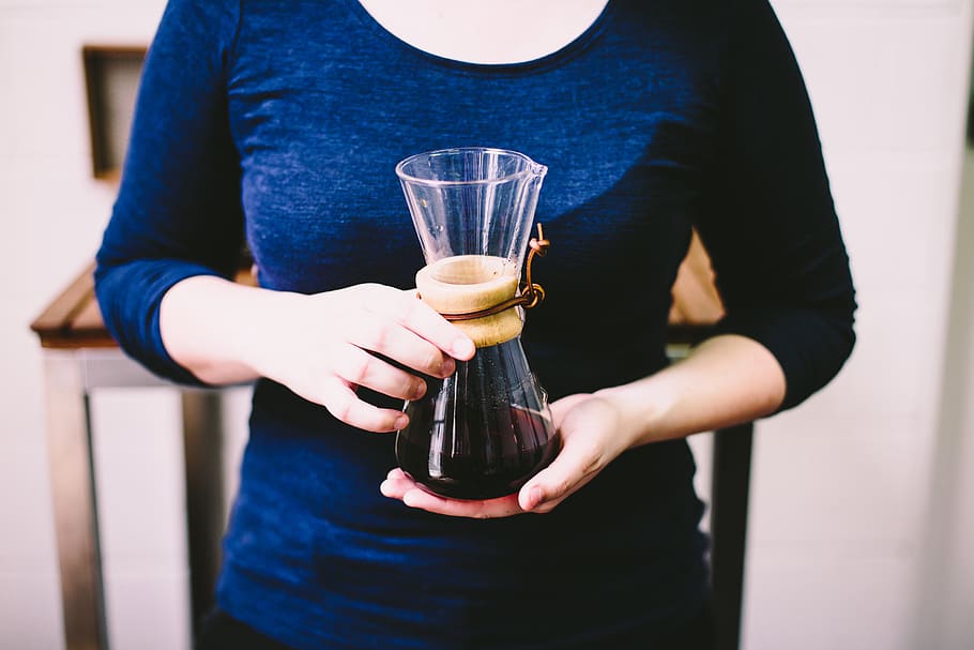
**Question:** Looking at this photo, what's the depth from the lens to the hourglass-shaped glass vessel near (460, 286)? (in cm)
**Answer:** ~76.5 centimetres

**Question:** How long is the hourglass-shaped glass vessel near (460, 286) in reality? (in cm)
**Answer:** ~21.3 centimetres

